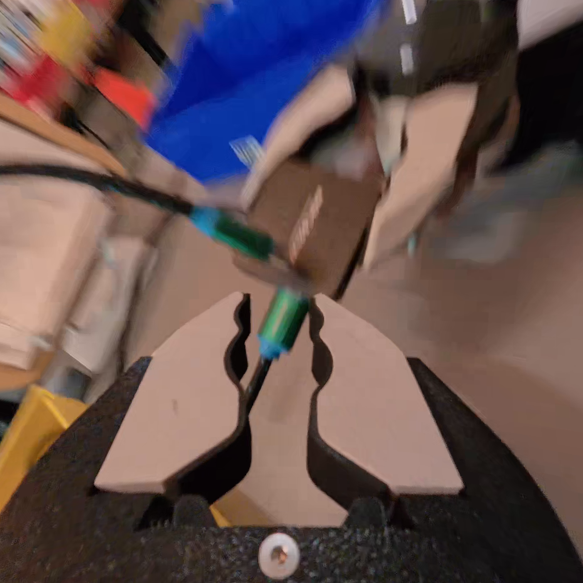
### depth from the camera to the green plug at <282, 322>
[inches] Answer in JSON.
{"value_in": 6.1}

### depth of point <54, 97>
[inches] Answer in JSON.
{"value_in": 59.3}

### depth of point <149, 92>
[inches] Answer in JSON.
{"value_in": 125.1}

